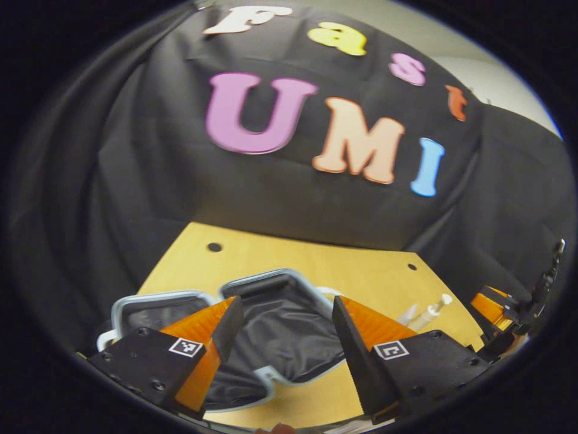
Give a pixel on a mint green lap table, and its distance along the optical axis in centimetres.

I can't answer that: there isn't a mint green lap table in the photo.

What's the depth to the wooden table seen at 292,256?

Maybe 65.3 cm.

